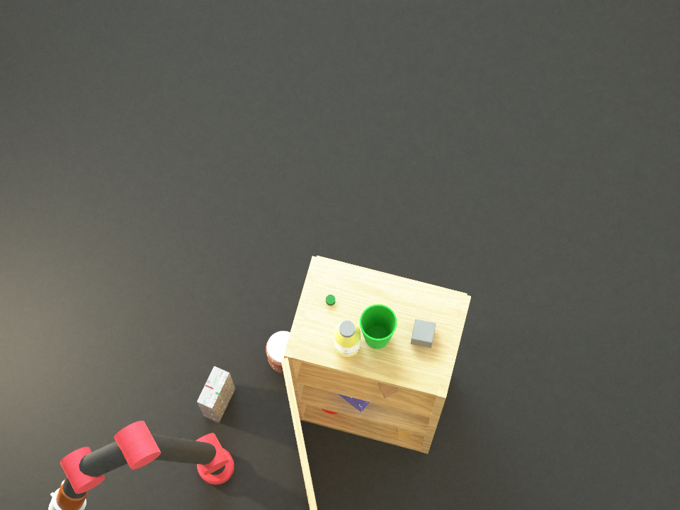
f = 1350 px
How much distance lies between the point at <475, 426> and the cup at <377, 325>, point to point?
approximately 2.2 feet
If I'm looking through this camera, how far away is the cube at <387, 389>?
approximately 9.1 feet
Compared to the bottle at <347, 338>, how much farther from the lens is the point at <282, 60>?
approximately 3.2 feet
Tell me the distance from the viewpoint to the block at <423, 333>.
approximately 8.5 feet
what's the real distance the bottle at <347, 338> to the cube at <387, 389>
approximately 0.9 feet
With the cup at <377, 325> as zero, what's the depth of the point at <233, 388>?
approximately 1.9 feet
